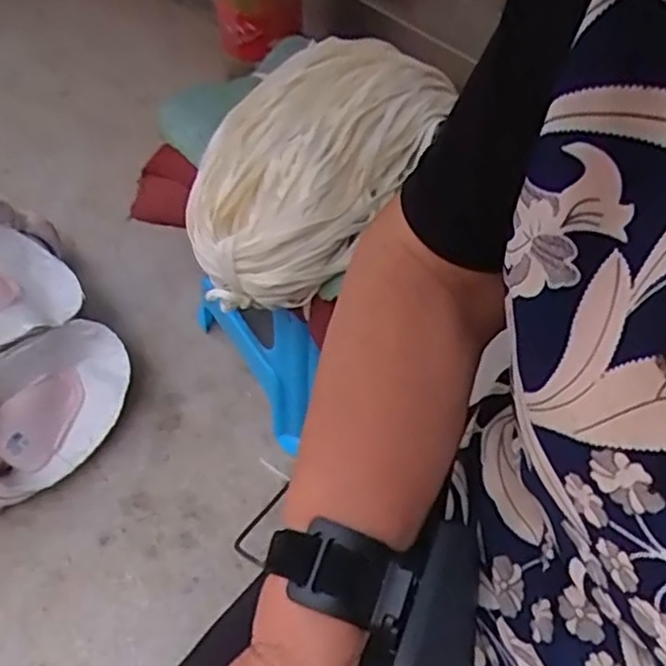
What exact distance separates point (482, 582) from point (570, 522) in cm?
8.8

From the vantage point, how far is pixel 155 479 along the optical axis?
83.5cm

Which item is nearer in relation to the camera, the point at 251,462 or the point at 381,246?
the point at 381,246

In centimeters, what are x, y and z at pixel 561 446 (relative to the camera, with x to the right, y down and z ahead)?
(8.0, 4.0, 24.1)

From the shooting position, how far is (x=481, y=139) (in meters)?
0.30

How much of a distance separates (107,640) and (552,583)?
0.56m

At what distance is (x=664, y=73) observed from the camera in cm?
20.2

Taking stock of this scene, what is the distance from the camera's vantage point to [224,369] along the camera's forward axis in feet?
3.11

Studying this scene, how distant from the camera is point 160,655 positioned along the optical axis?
69.9 cm

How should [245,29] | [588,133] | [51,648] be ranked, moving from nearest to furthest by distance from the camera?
1. [588,133]
2. [51,648]
3. [245,29]

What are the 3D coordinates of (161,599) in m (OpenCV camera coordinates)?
(-0.182, 0.283, 0.732)

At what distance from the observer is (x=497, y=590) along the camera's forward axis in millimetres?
306

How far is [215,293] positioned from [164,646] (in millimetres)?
369

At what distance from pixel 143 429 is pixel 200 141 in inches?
14.82

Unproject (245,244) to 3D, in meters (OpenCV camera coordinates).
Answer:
(-0.076, -0.077, 0.594)

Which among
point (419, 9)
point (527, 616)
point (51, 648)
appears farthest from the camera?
point (419, 9)

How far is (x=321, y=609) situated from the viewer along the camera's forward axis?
284 millimetres

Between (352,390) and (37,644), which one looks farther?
(37,644)

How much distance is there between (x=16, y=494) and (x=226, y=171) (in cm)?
41.9

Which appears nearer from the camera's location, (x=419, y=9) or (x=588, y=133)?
(x=588, y=133)

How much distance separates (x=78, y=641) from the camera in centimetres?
69.3

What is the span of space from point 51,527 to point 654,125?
76.0 cm

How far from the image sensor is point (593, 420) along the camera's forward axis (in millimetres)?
228
